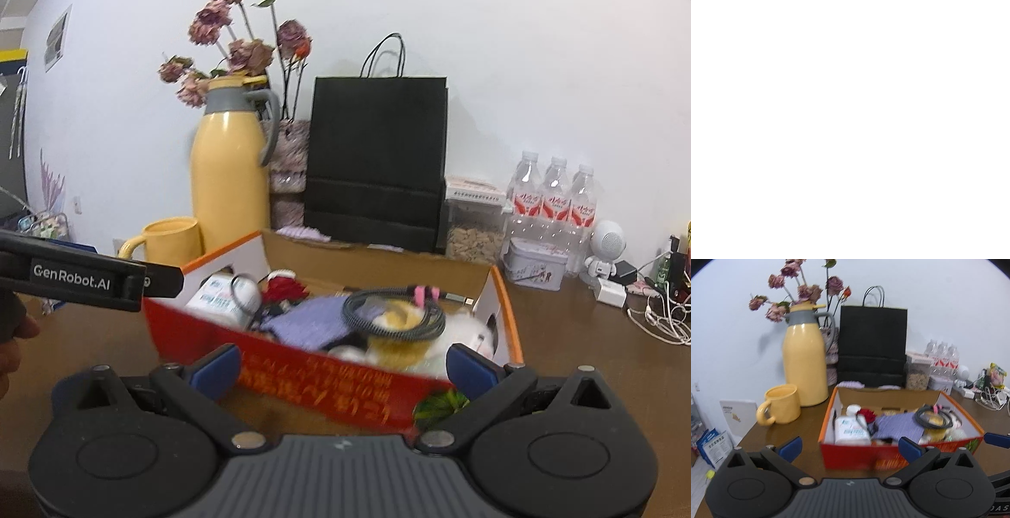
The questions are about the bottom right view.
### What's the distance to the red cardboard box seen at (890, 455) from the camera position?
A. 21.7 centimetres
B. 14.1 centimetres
A.

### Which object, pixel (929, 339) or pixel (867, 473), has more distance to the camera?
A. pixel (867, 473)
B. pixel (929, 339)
B.

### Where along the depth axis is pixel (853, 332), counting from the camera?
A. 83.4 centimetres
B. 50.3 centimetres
B.

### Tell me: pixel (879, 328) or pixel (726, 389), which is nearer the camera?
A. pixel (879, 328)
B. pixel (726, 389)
A.

